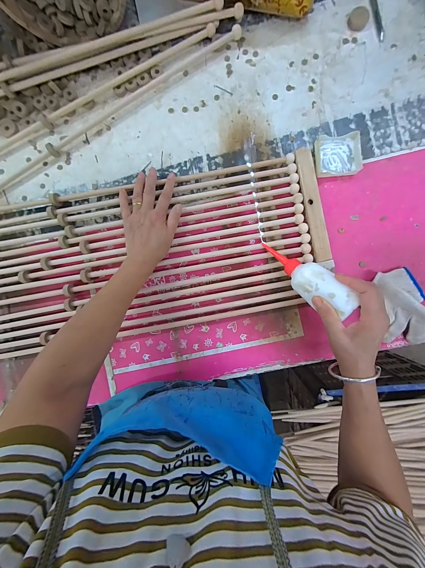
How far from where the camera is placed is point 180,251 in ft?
1.352

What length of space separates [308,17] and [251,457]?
0.723 m

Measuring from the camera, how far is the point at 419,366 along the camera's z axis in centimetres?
73.9

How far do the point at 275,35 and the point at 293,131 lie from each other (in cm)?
19.0

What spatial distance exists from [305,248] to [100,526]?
16.83 inches

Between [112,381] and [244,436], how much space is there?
12.06 inches

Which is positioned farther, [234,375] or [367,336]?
[234,375]

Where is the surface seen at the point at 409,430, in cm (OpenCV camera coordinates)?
(58.1, 43.1, 60.9)

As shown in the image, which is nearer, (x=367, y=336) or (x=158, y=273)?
(x=367, y=336)

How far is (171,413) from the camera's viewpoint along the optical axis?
0.789 ft

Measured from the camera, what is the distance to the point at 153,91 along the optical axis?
0.411 metres

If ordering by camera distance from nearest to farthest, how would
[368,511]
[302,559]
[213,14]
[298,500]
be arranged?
[302,559] < [298,500] < [368,511] < [213,14]

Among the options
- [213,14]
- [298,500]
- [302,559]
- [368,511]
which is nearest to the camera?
[302,559]

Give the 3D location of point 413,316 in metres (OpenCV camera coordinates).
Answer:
(0.353, 0.056, 0.362)

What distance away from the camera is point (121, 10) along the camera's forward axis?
14.91 inches

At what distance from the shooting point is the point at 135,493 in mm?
184

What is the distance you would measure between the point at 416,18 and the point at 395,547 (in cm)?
78.6

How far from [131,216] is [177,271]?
131mm

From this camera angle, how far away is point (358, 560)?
0.559 feet

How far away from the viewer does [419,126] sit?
1.264 feet

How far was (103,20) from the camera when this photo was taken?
0.388 meters

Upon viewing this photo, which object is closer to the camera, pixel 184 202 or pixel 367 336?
pixel 367 336

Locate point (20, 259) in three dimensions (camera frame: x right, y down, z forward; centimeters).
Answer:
(-39.0, -5.0, 42.0)
